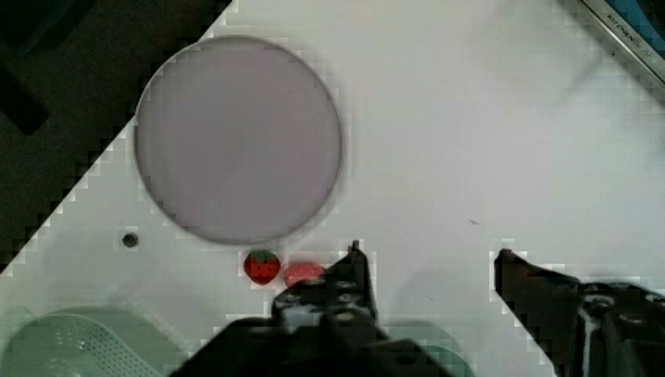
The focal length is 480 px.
Depth comparison of point (592,349) and point (237,340): the farther is point (592,349).
Measured point to point, point (237,340) and point (592,349) are 8.7 cm apart.
Point (598,316) is at a depth of 11.8 cm.
Point (577,347) has a depth from the camera of 12.7 cm.
The segment joining point (577,347) and point (598,316) has a length of 1.3 cm.
